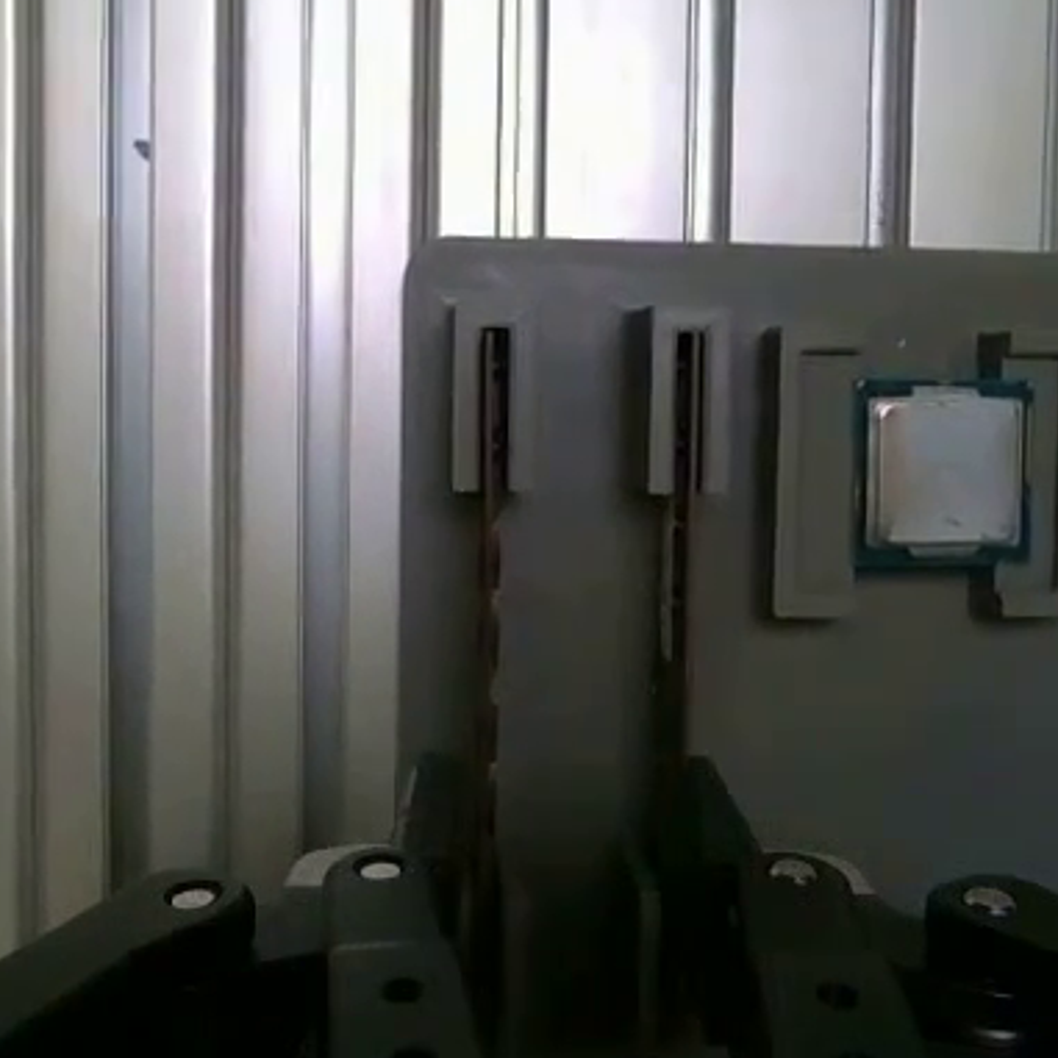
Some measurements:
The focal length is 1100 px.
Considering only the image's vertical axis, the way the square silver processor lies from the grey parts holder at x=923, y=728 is up.
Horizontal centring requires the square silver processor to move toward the left.
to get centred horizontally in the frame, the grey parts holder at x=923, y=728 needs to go left.
